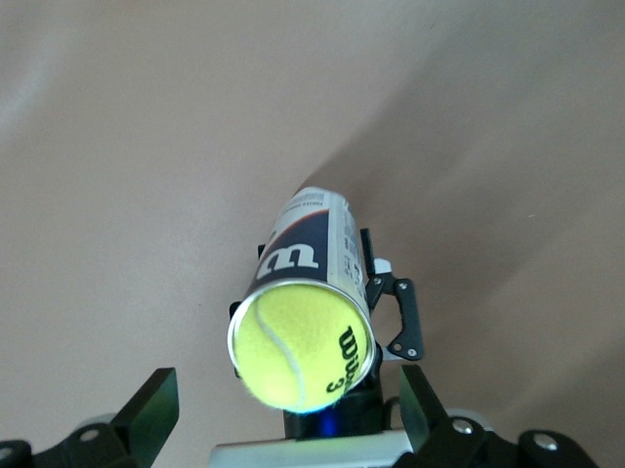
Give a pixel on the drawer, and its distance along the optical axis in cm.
Can't see any drawer.

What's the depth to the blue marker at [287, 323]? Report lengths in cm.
Not in the image.

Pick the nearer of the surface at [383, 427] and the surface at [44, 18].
The surface at [383, 427].

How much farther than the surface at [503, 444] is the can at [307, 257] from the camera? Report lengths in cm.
9.6 cm.

